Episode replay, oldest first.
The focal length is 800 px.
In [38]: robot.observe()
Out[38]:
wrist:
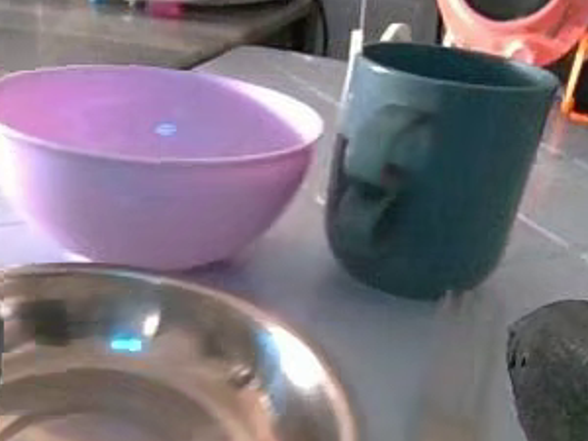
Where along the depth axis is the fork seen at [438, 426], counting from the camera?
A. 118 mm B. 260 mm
B.
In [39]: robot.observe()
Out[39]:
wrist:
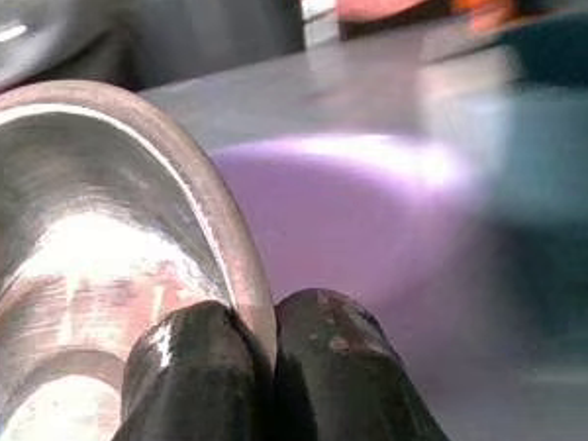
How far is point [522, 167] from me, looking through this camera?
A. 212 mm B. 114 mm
A.
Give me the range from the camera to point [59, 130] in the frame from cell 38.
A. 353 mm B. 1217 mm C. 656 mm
A.
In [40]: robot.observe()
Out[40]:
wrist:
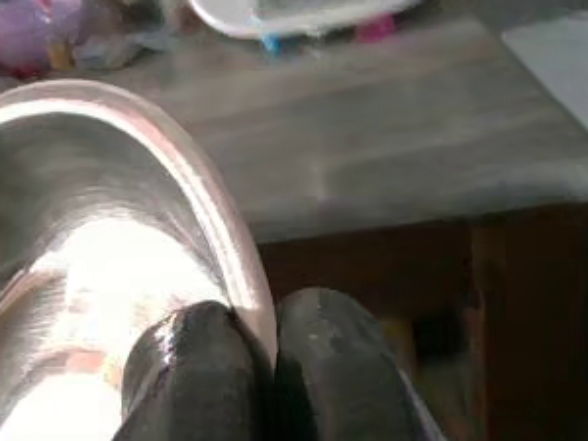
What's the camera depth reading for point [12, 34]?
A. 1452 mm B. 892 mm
B.
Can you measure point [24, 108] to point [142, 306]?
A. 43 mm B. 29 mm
A.
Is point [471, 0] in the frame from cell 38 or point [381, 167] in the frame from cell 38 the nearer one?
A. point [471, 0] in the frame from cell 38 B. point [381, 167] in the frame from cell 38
B.
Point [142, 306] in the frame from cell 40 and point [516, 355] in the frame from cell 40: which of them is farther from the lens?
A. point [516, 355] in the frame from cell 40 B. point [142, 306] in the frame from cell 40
A.
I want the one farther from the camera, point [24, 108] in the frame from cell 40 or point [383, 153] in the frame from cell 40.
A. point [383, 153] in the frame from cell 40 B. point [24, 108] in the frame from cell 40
A.
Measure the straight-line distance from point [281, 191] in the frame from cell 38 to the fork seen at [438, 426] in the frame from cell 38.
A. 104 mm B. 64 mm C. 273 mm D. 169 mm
A.
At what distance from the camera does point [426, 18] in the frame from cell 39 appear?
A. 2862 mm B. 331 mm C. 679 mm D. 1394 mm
C.
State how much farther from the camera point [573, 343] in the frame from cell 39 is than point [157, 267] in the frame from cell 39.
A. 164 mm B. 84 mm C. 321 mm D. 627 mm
B.
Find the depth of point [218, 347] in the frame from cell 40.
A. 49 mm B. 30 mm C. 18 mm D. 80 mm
D.
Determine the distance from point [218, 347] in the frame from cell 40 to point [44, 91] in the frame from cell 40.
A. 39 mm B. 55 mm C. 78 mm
C.
